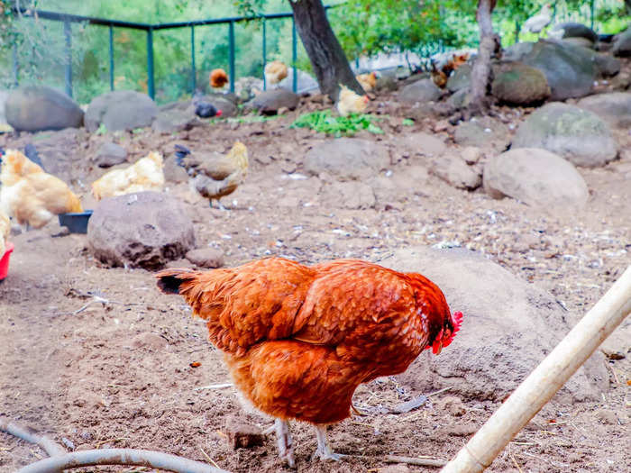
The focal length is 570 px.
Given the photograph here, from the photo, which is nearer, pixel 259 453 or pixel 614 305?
pixel 614 305

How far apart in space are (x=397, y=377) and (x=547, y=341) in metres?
0.78

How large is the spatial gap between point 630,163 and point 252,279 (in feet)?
23.2

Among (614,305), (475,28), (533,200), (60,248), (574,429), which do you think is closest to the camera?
(614,305)

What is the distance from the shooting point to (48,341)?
9.82 feet

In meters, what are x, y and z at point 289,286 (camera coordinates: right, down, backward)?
(-0.10, 0.19, -2.13)

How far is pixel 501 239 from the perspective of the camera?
5.58 metres

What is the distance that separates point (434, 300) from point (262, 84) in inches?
435

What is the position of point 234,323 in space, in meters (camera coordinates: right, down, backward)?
(-0.30, 0.33, -2.14)

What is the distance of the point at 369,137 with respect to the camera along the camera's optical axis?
8.44 meters

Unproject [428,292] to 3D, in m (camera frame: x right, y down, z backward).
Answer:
(0.44, 0.22, -2.23)

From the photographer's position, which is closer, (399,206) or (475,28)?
(399,206)

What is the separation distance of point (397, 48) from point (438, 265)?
9.96 m

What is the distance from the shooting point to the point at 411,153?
26.7ft

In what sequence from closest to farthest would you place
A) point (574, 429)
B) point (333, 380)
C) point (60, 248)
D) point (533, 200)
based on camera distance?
point (333, 380)
point (574, 429)
point (60, 248)
point (533, 200)

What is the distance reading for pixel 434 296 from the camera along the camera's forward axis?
223 centimetres

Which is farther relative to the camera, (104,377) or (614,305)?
(104,377)

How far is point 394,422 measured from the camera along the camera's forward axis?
2619 millimetres

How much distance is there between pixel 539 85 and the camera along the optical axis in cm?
934

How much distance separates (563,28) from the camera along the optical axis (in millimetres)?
12617

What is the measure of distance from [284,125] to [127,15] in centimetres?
707

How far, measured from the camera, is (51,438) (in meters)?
2.13

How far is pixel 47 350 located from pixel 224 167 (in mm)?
4016
